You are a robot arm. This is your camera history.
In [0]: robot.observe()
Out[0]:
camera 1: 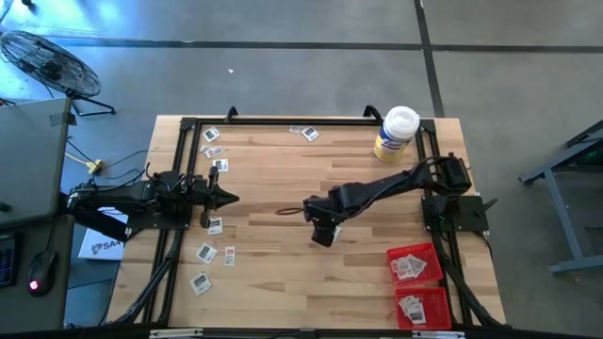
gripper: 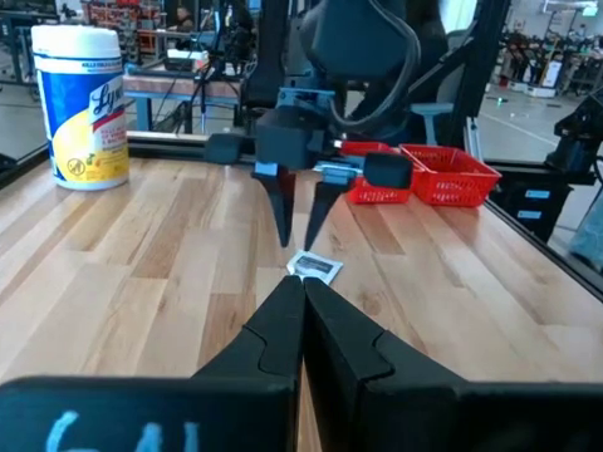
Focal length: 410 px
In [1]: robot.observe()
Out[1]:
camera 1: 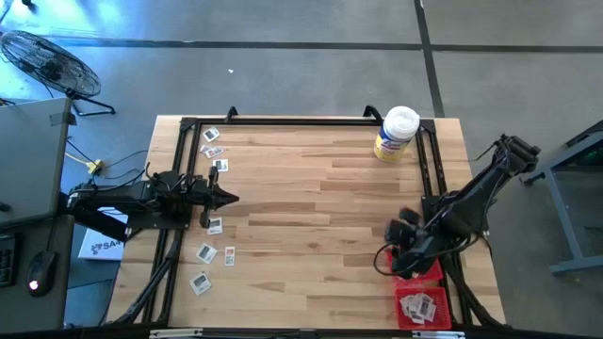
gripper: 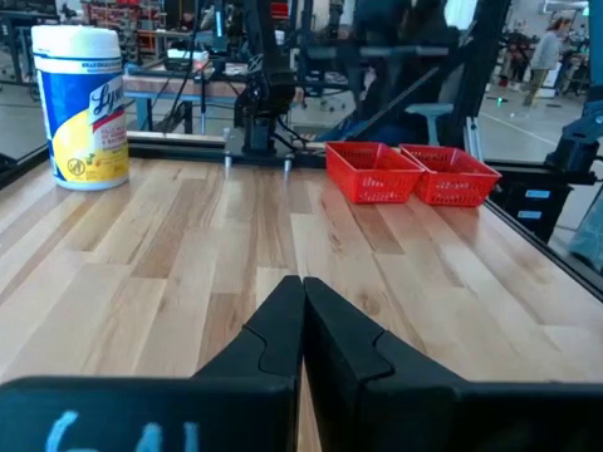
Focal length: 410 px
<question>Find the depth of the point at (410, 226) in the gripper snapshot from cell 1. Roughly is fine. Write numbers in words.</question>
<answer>fifty-six centimetres</answer>
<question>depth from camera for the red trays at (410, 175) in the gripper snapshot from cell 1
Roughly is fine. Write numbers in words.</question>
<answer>sixty-one centimetres</answer>
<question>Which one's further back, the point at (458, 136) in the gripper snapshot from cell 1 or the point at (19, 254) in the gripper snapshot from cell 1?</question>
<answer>the point at (458, 136) in the gripper snapshot from cell 1</answer>
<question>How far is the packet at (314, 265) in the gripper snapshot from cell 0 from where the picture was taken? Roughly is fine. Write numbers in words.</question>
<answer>forty-five centimetres</answer>
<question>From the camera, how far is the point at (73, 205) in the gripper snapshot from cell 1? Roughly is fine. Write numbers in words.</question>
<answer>fifty-two centimetres</answer>
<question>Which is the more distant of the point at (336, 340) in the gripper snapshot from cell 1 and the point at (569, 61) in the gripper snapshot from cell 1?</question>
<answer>the point at (569, 61) in the gripper snapshot from cell 1</answer>
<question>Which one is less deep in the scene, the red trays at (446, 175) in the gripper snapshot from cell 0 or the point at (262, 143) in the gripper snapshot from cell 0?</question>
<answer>the point at (262, 143) in the gripper snapshot from cell 0</answer>
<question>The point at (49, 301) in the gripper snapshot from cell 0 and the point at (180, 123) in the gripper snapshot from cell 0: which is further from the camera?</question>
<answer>the point at (180, 123) in the gripper snapshot from cell 0</answer>
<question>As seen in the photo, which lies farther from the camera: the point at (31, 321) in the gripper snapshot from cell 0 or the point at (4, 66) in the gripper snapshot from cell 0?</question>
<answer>the point at (4, 66) in the gripper snapshot from cell 0</answer>
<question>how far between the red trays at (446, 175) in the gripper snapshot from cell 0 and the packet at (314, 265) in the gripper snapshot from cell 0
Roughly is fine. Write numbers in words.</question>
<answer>twenty-eight centimetres</answer>
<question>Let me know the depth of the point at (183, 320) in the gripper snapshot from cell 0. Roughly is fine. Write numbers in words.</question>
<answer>thirty-five centimetres</answer>
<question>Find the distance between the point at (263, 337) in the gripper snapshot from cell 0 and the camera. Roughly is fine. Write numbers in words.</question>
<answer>seven centimetres</answer>
